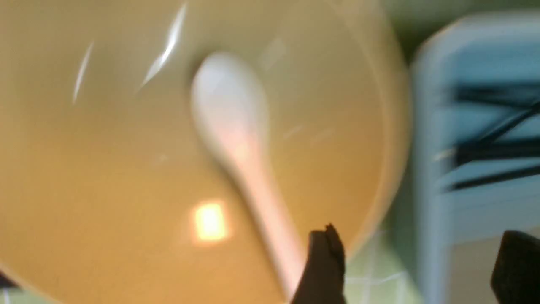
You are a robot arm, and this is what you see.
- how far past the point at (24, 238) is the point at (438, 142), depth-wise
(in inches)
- 1.3 in
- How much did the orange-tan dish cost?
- Can't tell from the photo.
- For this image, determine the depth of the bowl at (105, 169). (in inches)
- 9.0 in
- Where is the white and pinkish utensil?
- It is in the large orange-tan bowl.
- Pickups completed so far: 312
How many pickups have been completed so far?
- 312 pickups have been completed so far.
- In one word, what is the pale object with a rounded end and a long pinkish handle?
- Spoon
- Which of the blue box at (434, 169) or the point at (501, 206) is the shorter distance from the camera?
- The blue box at (434, 169)
